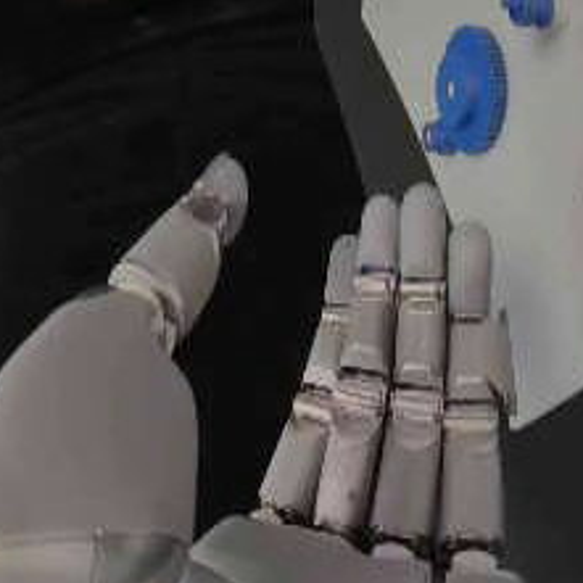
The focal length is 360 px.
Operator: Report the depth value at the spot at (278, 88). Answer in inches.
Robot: 37.9 in.
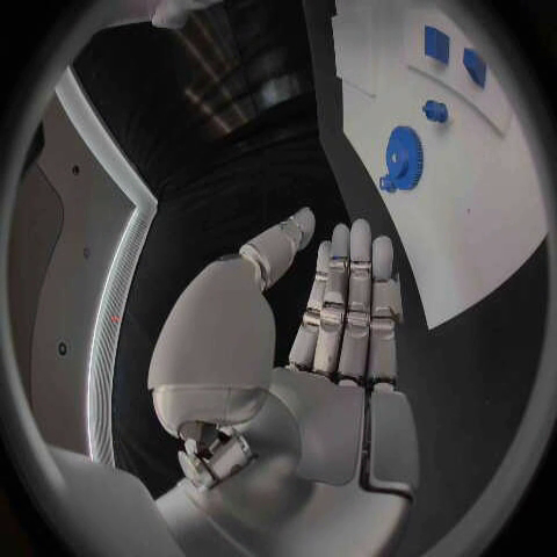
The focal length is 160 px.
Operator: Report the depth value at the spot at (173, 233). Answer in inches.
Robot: 40.4 in.
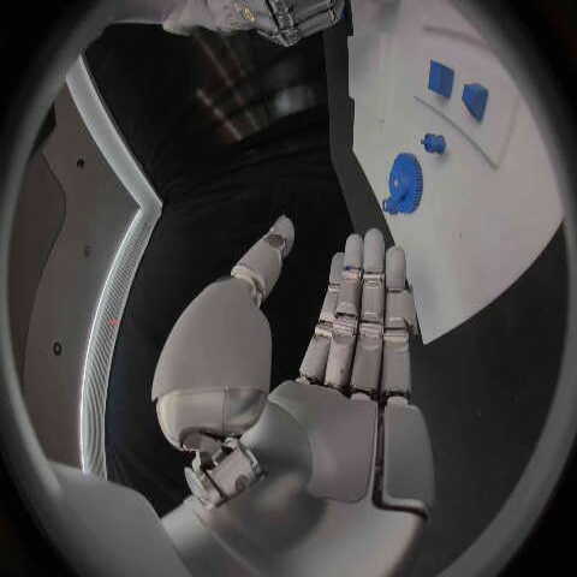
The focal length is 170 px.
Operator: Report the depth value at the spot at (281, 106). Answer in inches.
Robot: 29.4 in.
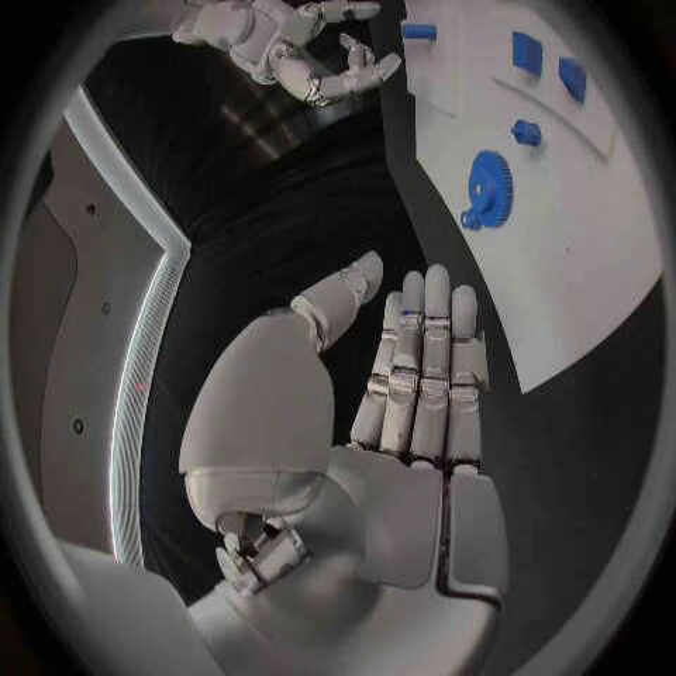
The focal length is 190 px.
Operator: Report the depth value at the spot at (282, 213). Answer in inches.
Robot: 40.2 in.
